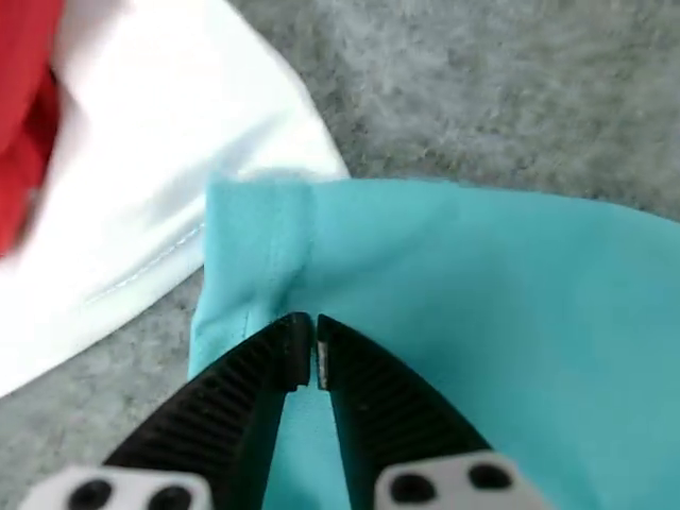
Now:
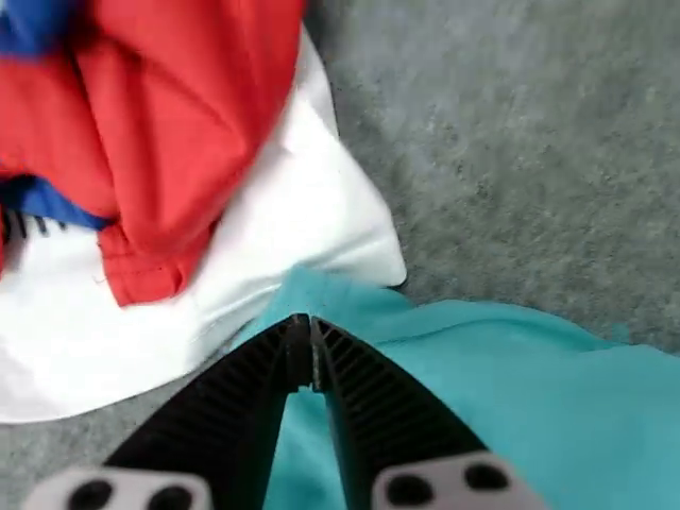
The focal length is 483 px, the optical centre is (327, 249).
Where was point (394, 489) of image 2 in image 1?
on the gripper
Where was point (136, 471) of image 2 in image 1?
on the gripper
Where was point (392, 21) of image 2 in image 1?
out of view
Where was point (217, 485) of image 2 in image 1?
on the gripper
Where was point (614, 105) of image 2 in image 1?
out of view
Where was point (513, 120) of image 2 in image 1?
out of view
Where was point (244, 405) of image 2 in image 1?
on the gripper
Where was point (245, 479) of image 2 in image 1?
on the gripper
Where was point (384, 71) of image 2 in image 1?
out of view
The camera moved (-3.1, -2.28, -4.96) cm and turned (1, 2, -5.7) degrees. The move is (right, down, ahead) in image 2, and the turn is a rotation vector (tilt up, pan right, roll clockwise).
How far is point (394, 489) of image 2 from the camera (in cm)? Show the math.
In image 1: it moves with the camera, so can't triangulate
Depth ≈ 7.2 cm
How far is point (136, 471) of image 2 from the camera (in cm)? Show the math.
In image 1: it moves with the camera, so can't triangulate
Depth ≈ 7.9 cm
